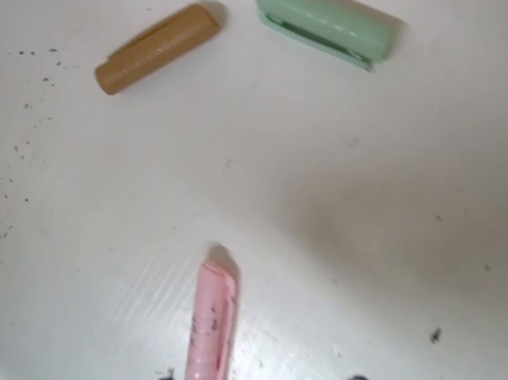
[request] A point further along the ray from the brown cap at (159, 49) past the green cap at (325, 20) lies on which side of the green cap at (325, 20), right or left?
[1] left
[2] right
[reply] [2]
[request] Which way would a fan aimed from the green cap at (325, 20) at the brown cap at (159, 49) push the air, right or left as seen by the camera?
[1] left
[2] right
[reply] [1]
